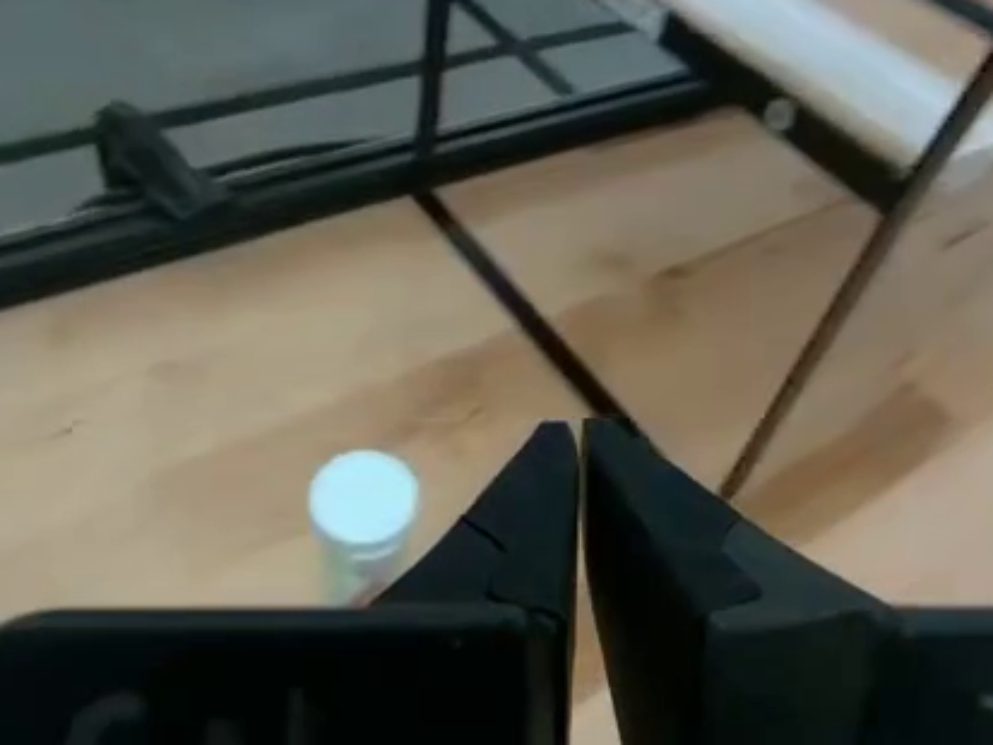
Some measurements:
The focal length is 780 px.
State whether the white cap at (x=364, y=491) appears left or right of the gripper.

Left, as far as I can tell.

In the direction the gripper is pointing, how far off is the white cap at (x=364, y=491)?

About 6.6 centimeters, forward only.

